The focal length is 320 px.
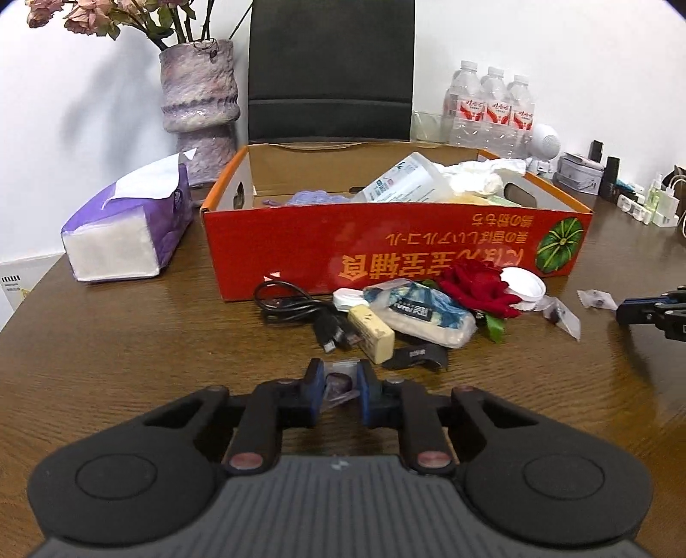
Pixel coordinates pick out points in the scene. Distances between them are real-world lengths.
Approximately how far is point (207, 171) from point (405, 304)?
17.06 inches

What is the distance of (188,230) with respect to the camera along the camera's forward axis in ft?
1.09

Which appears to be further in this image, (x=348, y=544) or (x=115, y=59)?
(x=115, y=59)

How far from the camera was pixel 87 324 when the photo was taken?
0.20 m

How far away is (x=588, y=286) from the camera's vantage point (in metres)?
0.26

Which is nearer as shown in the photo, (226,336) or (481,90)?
(226,336)

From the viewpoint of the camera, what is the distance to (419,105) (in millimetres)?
546

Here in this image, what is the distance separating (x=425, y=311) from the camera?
0.19m

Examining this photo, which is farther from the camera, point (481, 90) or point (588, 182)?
point (588, 182)

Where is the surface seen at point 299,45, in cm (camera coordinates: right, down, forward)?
(-6.2, -36.6, 37.8)

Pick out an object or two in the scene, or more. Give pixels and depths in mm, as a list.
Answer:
- small sachet (338,381): 143 mm

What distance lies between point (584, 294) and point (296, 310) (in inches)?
10.40

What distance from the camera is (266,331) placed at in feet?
0.67

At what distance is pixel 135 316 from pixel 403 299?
0.654ft

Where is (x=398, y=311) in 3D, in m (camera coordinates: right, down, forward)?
(0.035, 0.014, 0.194)

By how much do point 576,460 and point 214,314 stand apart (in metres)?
0.22

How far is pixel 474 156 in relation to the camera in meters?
0.41

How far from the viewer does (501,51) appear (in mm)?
466
